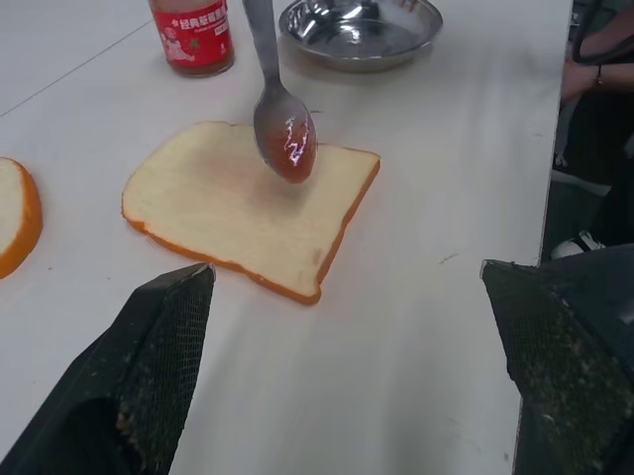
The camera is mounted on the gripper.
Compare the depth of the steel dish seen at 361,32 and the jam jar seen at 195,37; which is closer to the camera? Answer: The jam jar.
